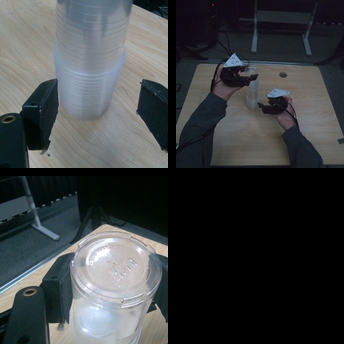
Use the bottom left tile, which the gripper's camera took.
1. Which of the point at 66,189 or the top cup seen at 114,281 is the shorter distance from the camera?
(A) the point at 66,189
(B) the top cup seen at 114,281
(B)
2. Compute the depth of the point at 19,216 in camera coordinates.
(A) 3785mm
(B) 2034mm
(B)
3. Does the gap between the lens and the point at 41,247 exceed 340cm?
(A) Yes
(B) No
(B)
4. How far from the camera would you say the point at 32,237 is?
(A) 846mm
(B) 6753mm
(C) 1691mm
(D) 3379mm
(C)
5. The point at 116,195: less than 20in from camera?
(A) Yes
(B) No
(B)
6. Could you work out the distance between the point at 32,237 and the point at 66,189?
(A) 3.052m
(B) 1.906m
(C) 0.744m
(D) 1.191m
(D)
